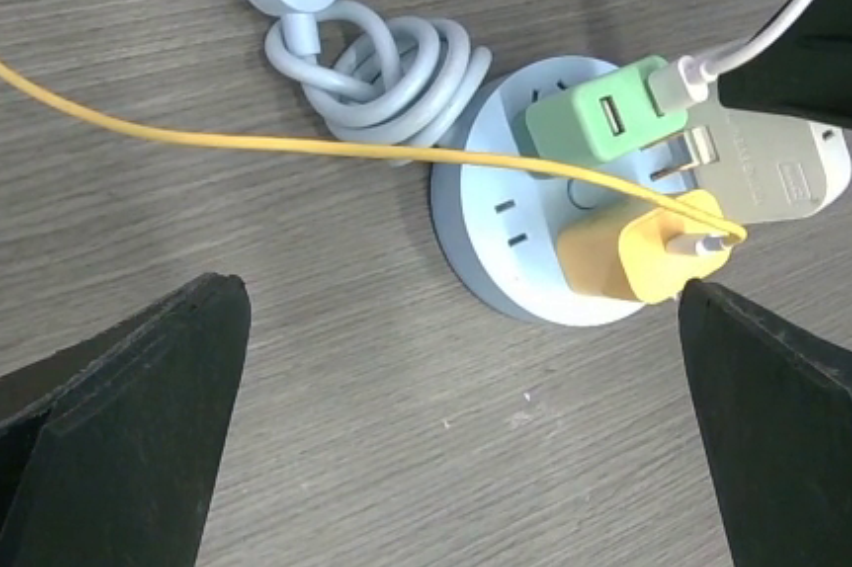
To pick up the yellow plug, how wide is it across? Use mm. A rough figure will do. Answer in a sentence. Answer: The yellow plug is roughly 29 mm across.
Give me a length estimate for the yellow plug. Use mm. A rough figure will do. Answer in a sentence. Answer: From one end to the other, the yellow plug is roughly 56 mm.
What's the depth of the yellow plug in this frame? Use mm. A rough figure will do. Answer in a sentence. Answer: From the viewpoint of this photo, the yellow plug is 243 mm away.
